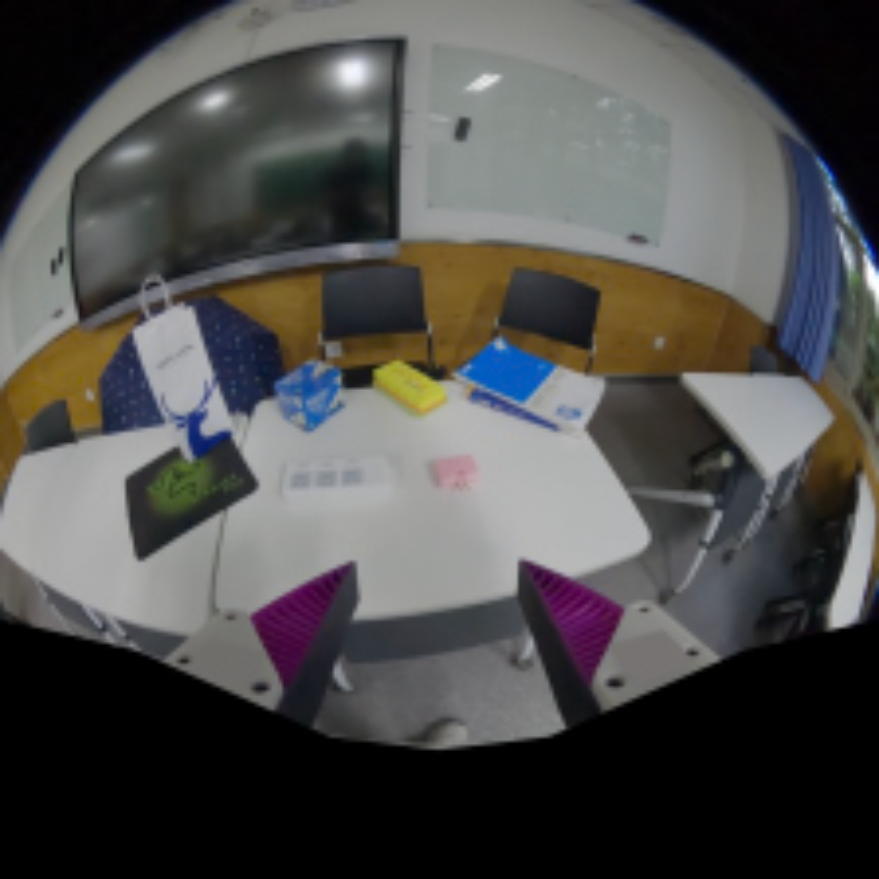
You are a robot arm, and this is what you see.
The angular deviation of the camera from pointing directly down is 47°.
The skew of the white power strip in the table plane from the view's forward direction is 80°.
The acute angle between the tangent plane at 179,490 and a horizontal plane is 1°.
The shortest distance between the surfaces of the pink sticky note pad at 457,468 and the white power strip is 6.9 cm.
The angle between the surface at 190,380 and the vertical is 4°.
